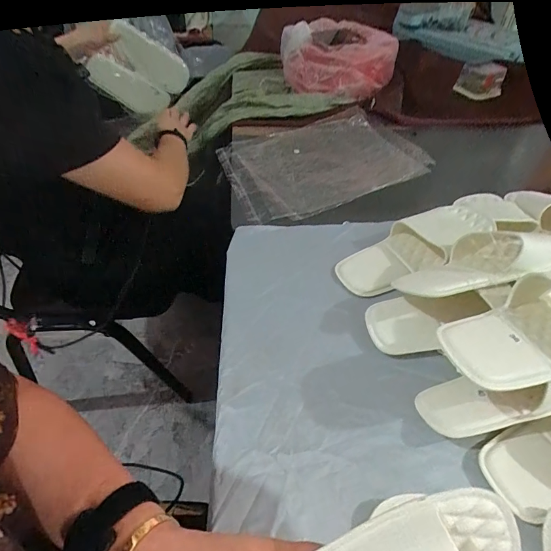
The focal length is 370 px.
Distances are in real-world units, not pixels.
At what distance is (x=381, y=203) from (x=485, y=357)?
19.85 inches

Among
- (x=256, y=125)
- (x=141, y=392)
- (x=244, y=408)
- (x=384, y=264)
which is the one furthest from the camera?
(x=141, y=392)

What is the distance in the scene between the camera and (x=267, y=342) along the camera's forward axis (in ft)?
1.69

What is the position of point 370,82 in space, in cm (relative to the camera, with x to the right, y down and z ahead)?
(25.4, -52.0, 99.2)

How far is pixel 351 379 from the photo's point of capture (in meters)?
0.47

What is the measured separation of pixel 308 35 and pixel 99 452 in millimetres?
1093

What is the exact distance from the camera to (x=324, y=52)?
0.96 metres

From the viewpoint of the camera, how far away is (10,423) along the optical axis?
295 mm

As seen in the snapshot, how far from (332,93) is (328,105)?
3.1 cm

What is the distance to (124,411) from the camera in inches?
42.81

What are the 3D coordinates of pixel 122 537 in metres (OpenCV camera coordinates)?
(-0.103, 0.176, 0.247)

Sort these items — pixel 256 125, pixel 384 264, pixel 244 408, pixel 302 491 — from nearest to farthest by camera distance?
1. pixel 302 491
2. pixel 244 408
3. pixel 384 264
4. pixel 256 125

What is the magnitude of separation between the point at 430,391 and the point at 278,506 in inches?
8.74

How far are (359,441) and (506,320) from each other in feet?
0.70

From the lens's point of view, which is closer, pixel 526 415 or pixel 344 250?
pixel 526 415

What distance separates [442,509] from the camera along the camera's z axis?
0.23 meters

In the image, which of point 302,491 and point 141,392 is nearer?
point 302,491

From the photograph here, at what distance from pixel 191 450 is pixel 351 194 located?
810mm

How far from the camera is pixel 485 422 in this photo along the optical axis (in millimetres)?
393

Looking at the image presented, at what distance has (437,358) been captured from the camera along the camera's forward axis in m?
0.49

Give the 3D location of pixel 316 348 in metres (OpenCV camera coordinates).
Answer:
(0.056, 0.100, 0.506)

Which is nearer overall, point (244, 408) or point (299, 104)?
point (244, 408)

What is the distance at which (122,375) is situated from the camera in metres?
1.18
